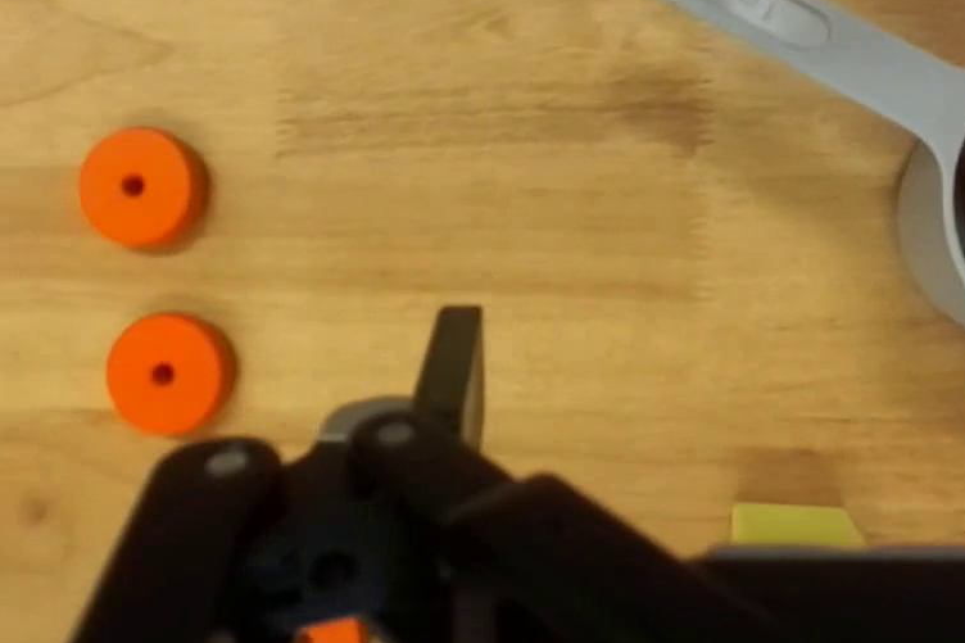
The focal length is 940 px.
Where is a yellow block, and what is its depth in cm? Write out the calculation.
Location: (766, 524)
Edges: (731, 522), (856, 527)
Size in the image = √((856 - 731)² + (527 - 522)²) = 125 px
Actual size ≈ 3.7 cm
Depth = focal length · actual size / size in the image = 940 · 3.7 / 125 = 27.8 cm
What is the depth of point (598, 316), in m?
0.290
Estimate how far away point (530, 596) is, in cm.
8.4
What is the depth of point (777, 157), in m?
0.290
